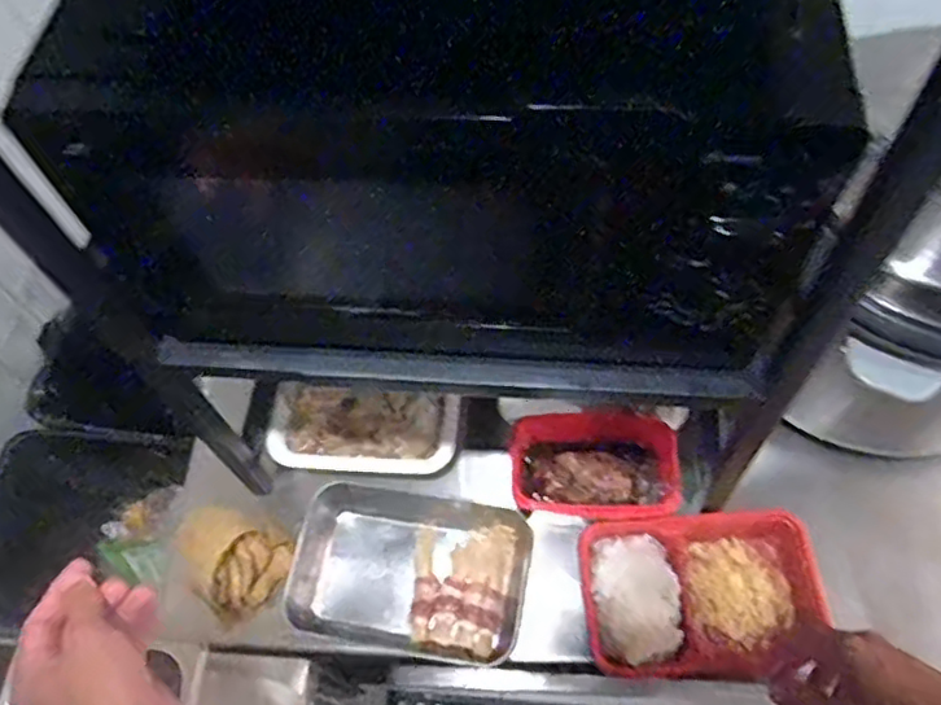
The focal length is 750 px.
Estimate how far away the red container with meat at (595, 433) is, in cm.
75.1
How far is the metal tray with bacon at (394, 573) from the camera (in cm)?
75.9
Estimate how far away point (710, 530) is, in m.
0.71
